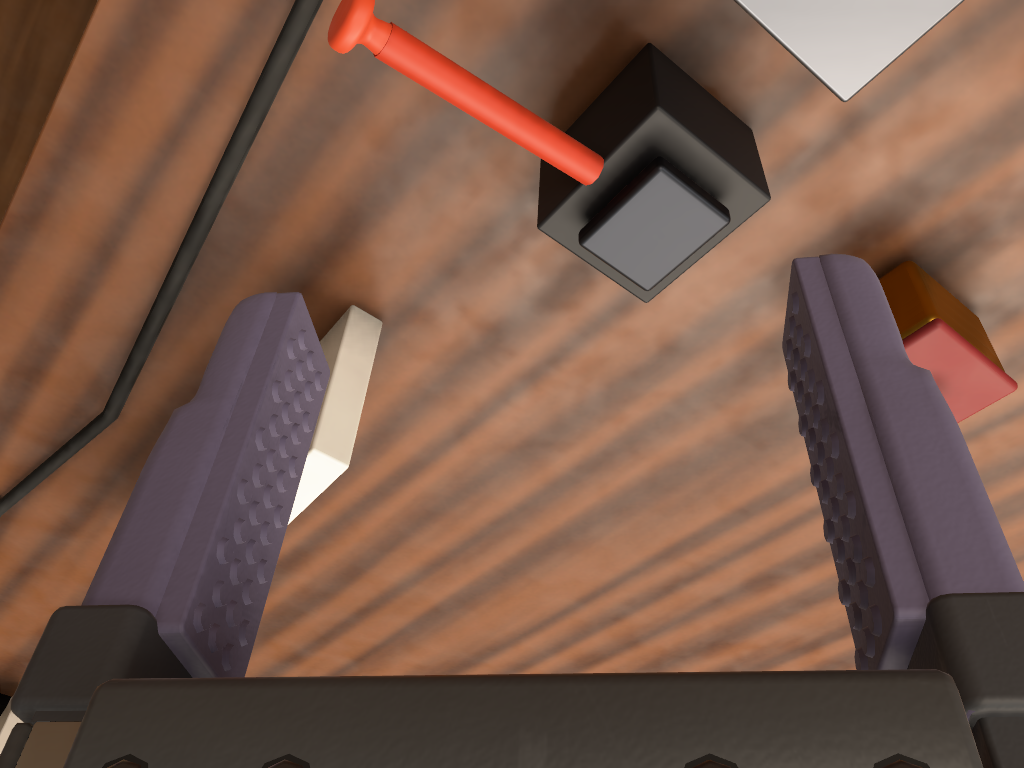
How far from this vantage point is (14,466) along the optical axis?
0.74m

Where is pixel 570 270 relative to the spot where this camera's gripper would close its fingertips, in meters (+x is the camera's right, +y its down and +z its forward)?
(0.033, -0.063, 0.437)

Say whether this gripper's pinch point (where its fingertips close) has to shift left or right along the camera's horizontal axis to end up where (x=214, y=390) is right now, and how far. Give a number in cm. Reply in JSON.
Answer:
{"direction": "left", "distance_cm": 4.3}

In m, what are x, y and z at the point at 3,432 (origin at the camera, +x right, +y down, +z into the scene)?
(-0.408, 0.039, 0.711)

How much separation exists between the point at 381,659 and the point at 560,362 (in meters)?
0.48

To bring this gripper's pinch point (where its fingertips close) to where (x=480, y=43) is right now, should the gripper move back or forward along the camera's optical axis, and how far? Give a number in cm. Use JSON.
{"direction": "forward", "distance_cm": 33.5}

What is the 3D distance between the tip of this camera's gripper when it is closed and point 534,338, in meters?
0.48

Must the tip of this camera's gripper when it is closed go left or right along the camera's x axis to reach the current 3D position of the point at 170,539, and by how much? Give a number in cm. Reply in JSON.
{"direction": "left", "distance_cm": 4.2}

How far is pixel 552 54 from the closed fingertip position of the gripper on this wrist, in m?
0.38

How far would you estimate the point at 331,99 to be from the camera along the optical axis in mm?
492

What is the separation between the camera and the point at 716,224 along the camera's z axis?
43.4 cm

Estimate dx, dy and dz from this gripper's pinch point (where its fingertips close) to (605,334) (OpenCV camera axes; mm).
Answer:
(59, -24, 474)

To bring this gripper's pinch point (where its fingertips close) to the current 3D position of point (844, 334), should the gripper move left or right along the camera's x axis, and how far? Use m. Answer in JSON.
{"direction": "right", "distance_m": 0.036}

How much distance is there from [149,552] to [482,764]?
49mm

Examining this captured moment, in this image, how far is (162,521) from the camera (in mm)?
99

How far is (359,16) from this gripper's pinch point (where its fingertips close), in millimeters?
269

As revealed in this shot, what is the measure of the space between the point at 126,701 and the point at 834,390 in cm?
7.9

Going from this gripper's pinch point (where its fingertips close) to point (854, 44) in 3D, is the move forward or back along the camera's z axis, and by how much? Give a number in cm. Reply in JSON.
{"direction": "forward", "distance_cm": 18.5}

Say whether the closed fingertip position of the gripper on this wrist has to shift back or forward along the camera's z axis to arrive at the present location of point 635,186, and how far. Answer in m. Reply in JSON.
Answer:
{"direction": "forward", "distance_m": 0.294}

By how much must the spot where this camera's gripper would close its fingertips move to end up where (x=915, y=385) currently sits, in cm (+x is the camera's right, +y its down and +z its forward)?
(4.1, 1.0, -3.0)
